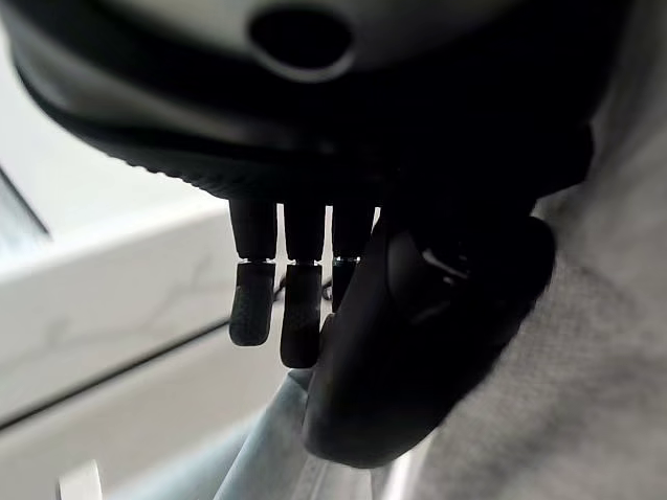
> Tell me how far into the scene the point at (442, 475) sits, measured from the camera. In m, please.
Around 0.085 meters.
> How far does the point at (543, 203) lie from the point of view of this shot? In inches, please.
Around 2.5 inches.
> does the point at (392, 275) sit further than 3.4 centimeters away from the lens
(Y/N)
Y.
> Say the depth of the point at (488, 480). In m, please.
Around 0.075 meters.
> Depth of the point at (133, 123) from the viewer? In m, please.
Around 0.062 meters.
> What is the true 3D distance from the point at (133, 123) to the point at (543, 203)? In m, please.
Around 0.081 meters.
